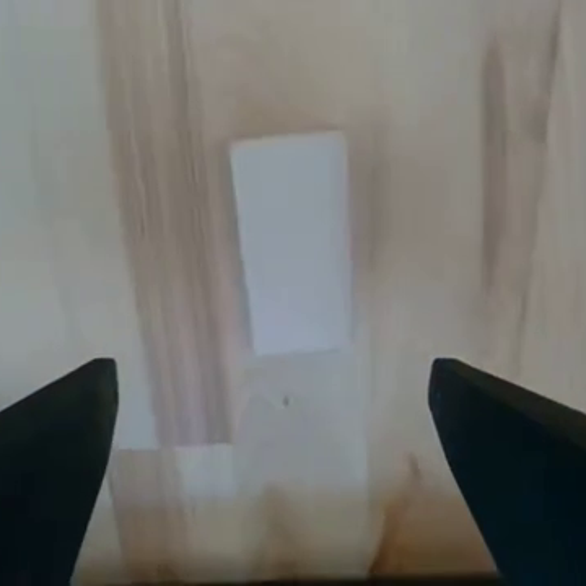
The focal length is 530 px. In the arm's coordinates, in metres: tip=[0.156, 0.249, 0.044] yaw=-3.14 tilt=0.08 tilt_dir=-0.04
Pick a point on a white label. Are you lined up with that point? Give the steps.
White label: at (288, 241)
Spot straight below the gripper: (282, 292)
Gap right in the image ≈ 0.001 m
Gap up in the image ≈ 0.015 m
Image right, in the arm's axes = (cos(yaw), sin(yaw)) = (cos(-3.14), sin(-3.14)) = (-1.000, -0.002)
Image up, in the arm's axes = (-sin(yaw), cos(yaw)) = (0.002, -1.000)
Move = gap right × image right + gap up × image up = 0.001 × (-1.000, -0.002) + 0.015 × (0.002, -1.000) = (-0.001, -0.015) m
Target = tip + move = (0.156, 0.249) + (-0.001, -0.015) = (0.155, 0.234) m
Distance to move = √((-0.001)² + (-0.015)²) = 0.015 m
Lined up (within 0.02 m)? 0.015 < 0.02, so yes
